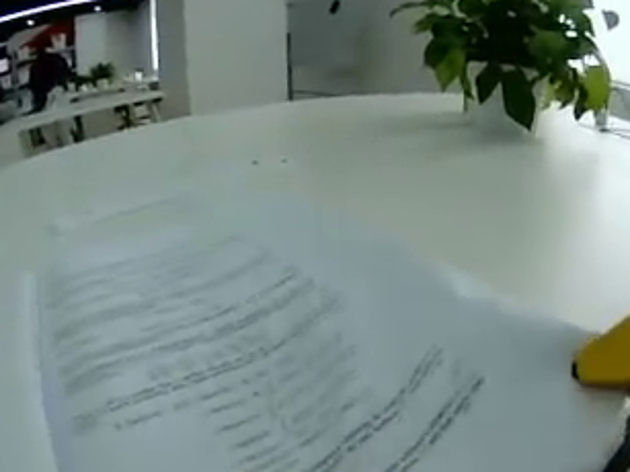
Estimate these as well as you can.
Which one's further back, the surface at <419, 409> or the surface at <520, 29>? Answer in JSON. -> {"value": "surface at <520, 29>"}
Who's farther from the camera here, the surface at <358, 19> or the surface at <191, 386>? Answer in JSON. -> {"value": "surface at <358, 19>"}
how far the surface at <46, 23> from the surface at <520, 29>
Answer in millimetres. Answer in JSON. -> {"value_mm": 6914}
Identify the one closer to the camera: the surface at <446, 345> or the surface at <382, 56>. Answer in JSON. -> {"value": "surface at <446, 345>"}
Measure the straight-line distance from the surface at <446, 345> to the surface at <419, 409>. Answer in millimetres. Answer in JSON. -> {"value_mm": 37}
Guess how far the surface at <46, 23> is from the lens. Answer in millimetres. Answer in JSON. -> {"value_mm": 5041}
How long would a straight line from the surface at <358, 19> to the surface at <382, 56> be, in millimetres? Answer in JSON. -> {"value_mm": 399}
